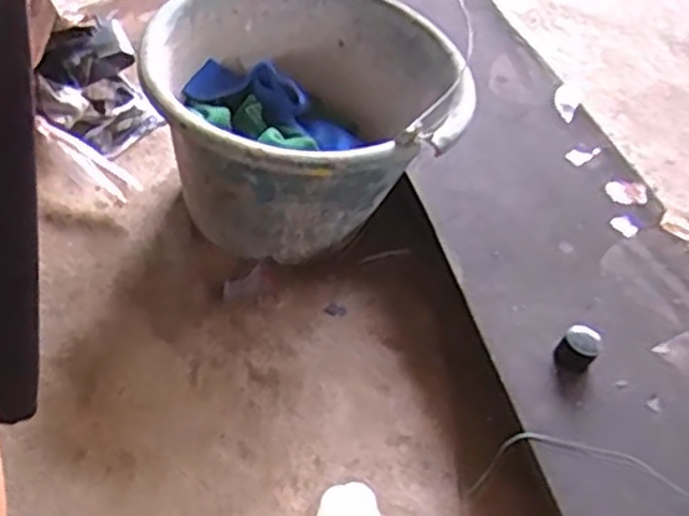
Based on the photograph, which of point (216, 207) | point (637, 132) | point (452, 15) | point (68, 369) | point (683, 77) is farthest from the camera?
point (683, 77)

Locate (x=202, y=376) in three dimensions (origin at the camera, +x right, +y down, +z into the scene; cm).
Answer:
(-10.7, 9.0, 58.6)

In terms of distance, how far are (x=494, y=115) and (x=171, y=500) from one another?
452mm

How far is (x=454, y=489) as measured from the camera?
55.9cm

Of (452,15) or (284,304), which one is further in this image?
(452,15)

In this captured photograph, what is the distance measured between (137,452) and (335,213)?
0.784 feet

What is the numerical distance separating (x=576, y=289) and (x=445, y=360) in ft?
0.371

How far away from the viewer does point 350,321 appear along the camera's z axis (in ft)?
2.123

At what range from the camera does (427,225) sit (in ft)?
2.134

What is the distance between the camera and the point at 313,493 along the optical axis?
0.529 metres

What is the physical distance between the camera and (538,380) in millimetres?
573

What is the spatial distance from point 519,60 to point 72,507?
0.597m

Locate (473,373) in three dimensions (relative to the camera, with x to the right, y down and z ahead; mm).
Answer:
(87, 82, 582)

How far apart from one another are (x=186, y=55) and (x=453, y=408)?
0.360 meters

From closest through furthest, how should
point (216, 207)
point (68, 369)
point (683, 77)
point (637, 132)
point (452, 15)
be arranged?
point (68, 369) < point (216, 207) < point (452, 15) < point (637, 132) < point (683, 77)

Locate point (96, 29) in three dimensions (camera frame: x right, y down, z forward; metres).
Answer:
(-0.237, -0.220, 0.730)

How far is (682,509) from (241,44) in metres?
0.485

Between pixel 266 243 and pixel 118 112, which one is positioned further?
pixel 118 112

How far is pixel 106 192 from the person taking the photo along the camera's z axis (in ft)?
2.186

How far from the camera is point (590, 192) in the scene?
71.1cm

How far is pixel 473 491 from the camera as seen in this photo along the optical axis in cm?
55.3

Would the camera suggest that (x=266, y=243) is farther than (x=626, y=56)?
No

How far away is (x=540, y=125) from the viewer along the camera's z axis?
766 millimetres
